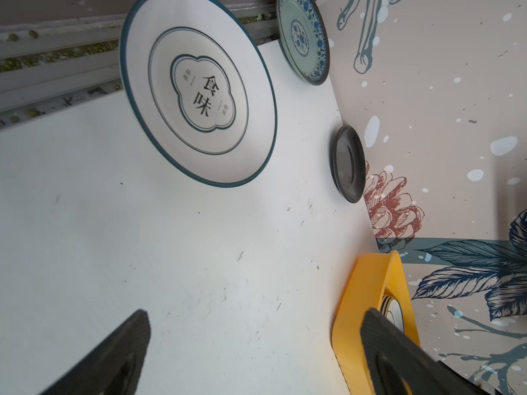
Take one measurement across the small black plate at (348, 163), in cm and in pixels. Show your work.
Physical span ≈ 14.8 cm
Edges: (344, 124), (351, 202)
Span in pixels = sqrt((351 - 344)^2 + (202 - 124)^2) = 78 px
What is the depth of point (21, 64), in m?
0.172
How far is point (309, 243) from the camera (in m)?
0.360
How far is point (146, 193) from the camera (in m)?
0.186
